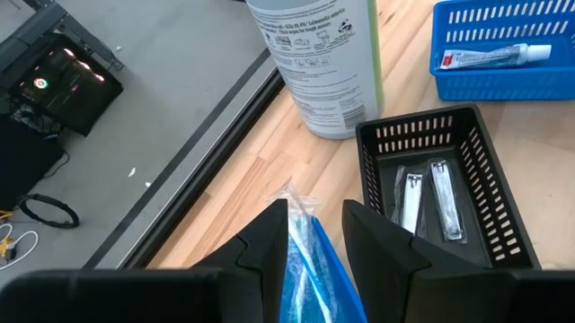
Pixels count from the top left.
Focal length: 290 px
Operator: If a pan meant to centre the black tray at (411, 138) went the wrong way, which edge of the view would the black tray at (411, 138) drift toward, left or right?
Robot: Right.
Operator: With 12 o'clock as straight ahead, which is closer to the direction of the black tray at (411, 138) for a viewer at the camera looking where it looks: 3 o'clock or 9 o'clock?
Robot: 3 o'clock.
Operator: If the image were rotated by two quarter turns, would the tube at (509, 56) sit on the right or left?
Robot: Left.
